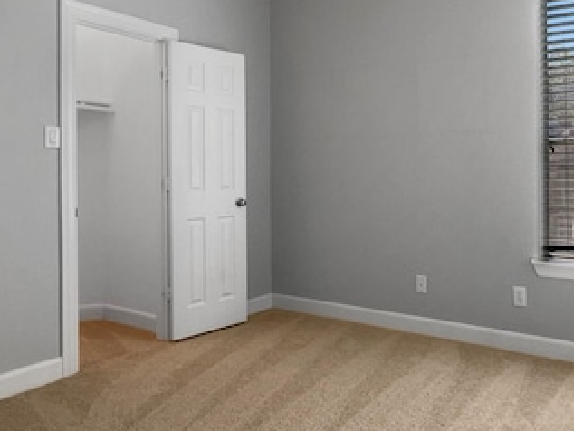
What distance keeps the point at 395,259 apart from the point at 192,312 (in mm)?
1511

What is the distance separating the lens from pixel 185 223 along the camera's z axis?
4.28m

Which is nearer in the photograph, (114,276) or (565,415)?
(565,415)

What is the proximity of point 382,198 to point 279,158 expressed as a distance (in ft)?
3.49

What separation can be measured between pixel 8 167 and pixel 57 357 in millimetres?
1080

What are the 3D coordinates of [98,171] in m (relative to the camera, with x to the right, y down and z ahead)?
(-1.47, -0.33, 5.02)

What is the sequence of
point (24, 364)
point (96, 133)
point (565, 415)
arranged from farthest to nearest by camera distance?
point (96, 133) > point (24, 364) > point (565, 415)

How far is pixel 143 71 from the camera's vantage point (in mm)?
4639

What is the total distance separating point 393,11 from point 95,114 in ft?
8.14

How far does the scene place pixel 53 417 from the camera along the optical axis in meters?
2.93

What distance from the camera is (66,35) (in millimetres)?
3579

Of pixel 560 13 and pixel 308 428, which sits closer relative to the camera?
pixel 308 428

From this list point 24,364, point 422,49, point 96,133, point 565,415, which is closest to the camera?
point 565,415

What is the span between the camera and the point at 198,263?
437cm

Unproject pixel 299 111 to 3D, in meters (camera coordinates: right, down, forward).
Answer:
(0.13, -0.83, 4.94)

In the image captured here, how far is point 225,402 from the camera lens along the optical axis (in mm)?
3016

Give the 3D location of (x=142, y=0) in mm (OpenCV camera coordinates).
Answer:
(-893, -1349, 4061)

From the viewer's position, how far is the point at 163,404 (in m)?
3.02

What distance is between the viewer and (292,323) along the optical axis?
181 inches

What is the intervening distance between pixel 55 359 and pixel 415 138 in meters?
2.71

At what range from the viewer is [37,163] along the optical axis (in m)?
3.45

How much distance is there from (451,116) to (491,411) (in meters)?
2.07

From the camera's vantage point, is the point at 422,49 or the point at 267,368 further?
the point at 422,49
